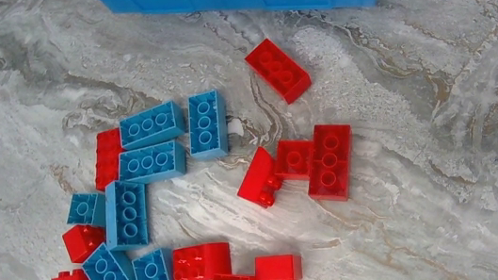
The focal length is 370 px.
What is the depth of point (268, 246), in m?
0.329
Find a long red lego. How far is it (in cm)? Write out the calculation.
Location: (279, 70)
Edges: (267, 81), (290, 58)
Apparent size = √((290 - 267)² + (81 - 58)²) = 33 px
Physical size ≈ 3.2 cm
Distance = focal length · physical size / apparent size = 370 · 3.2 / 33 = 35.9 cm
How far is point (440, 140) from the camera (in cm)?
31.7
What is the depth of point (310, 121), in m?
0.353
